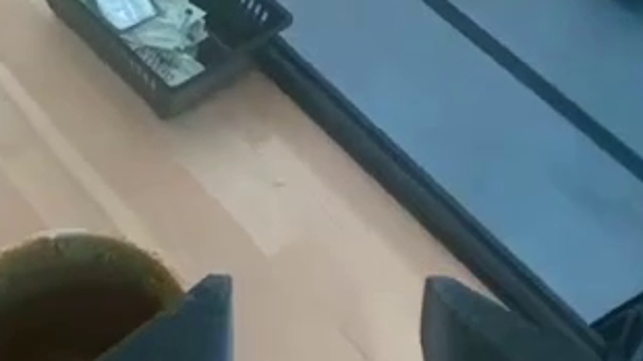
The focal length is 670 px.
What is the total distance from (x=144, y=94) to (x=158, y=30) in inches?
1.69

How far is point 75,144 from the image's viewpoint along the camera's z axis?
41.9cm

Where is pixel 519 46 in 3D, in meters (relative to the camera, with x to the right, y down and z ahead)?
(0.557, -0.379, 1.966)

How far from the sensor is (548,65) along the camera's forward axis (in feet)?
6.424

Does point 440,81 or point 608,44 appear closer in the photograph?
point 440,81

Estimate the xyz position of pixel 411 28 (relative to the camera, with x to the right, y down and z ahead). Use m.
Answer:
(0.244, -0.419, 1.889)

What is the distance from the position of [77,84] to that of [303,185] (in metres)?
0.167

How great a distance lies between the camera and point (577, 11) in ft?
6.982

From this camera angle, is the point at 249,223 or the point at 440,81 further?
the point at 440,81

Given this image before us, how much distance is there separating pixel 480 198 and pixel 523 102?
377mm

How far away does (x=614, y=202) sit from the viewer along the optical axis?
173.0cm

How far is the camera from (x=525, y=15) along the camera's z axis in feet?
6.746

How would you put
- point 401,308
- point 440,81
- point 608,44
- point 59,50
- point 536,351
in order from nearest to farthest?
point 536,351 → point 401,308 → point 59,50 → point 440,81 → point 608,44

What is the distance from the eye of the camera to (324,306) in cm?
40.6

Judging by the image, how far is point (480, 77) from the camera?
1.849m

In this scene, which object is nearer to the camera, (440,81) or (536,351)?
(536,351)

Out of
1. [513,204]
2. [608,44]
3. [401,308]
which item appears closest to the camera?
[401,308]

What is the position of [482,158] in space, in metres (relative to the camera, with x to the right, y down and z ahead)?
(0.390, -0.053, 1.689)

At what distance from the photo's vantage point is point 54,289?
11.03 inches

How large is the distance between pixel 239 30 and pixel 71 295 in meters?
0.253

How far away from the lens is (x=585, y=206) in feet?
5.570

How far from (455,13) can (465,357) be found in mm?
1986

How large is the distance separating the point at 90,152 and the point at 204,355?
36.6cm
